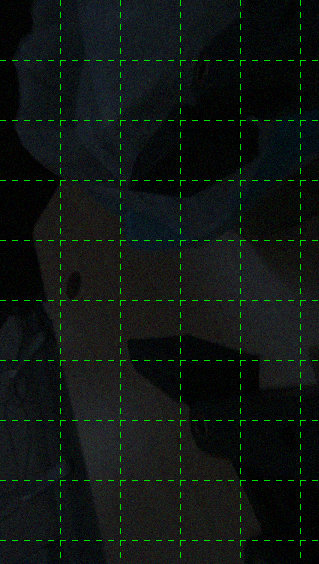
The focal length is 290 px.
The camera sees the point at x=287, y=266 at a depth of 25.4 centimeters.
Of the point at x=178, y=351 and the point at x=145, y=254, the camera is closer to the point at x=178, y=351.
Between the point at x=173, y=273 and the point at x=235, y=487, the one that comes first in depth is the point at x=235, y=487.
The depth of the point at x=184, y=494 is 28.0 centimeters.
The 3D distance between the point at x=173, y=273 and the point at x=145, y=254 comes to 5.9 centimeters.
